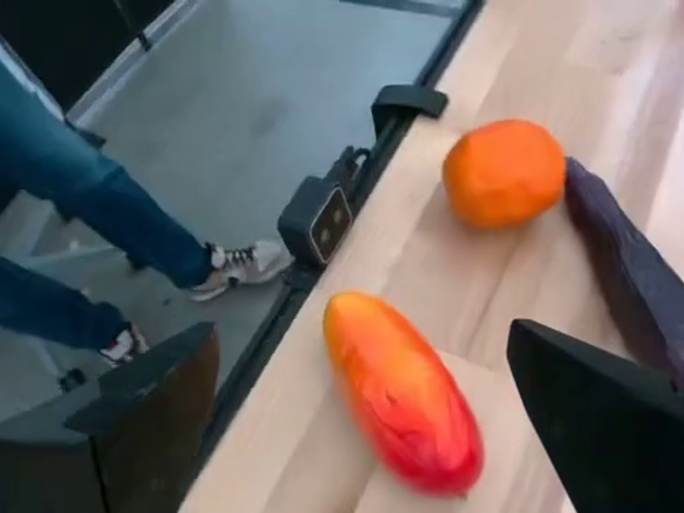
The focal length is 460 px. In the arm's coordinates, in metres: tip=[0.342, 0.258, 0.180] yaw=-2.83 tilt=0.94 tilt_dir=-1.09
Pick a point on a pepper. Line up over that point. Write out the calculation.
Pepper: pixel (402, 392)
Where the gripper would land: (401, 443)
Gap right in the picture ≈ 0.003 m
Gap up in the picture ≈ 0.021 m
Picture right, in the arm's axes = (cos(yaw), sin(yaw)) = (cos(-2.83), sin(-2.83)) = (-0.952, -0.307)
Picture up, in the arm's axes = (-sin(yaw), cos(yaw)) = (0.307, -0.952)
Move = gap right × picture right + gap up × picture up = 0.003 × (-0.952, -0.307) + 0.021 × (0.307, -0.952) = (0.004, -0.021) m
Goal = tip + move = (0.342, 0.258) + (0.004, -0.021) = (0.346, 0.237) m
Length of the move = √(0.004² + (-0.021)²) = 0.021 m
Lined up before moving (within 0.02 m)? 0.021 ≥ 0.02, so no
